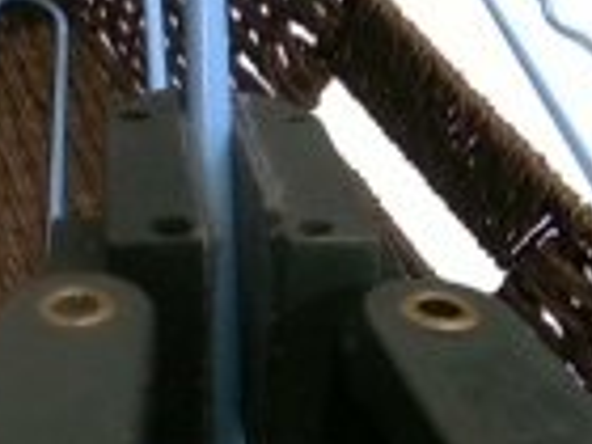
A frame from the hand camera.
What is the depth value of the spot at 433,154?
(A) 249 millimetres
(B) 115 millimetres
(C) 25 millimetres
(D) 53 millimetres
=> A
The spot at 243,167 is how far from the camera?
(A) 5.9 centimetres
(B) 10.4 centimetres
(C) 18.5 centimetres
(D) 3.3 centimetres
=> B
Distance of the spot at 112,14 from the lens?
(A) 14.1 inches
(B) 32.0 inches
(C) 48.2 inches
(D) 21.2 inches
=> A
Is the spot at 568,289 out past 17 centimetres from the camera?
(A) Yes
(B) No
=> A
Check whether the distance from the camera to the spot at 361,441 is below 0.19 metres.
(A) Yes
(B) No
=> A
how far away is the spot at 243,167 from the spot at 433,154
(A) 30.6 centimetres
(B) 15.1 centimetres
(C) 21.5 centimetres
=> B
